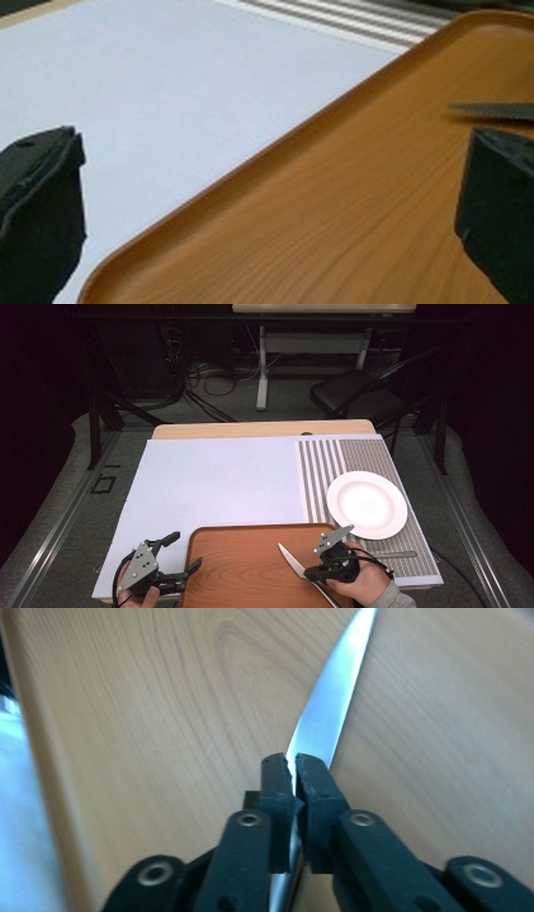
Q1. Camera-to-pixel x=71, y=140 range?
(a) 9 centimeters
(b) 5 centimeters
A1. (a) 9 centimeters

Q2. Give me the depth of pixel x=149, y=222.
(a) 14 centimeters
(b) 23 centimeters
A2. (b) 23 centimeters

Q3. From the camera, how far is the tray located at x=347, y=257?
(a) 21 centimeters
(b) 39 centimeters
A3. (a) 21 centimeters

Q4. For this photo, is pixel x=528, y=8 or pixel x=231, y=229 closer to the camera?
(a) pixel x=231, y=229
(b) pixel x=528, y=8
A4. (a) pixel x=231, y=229

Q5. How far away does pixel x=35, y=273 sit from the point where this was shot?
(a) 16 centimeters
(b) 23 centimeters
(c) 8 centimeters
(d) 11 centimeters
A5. (c) 8 centimeters

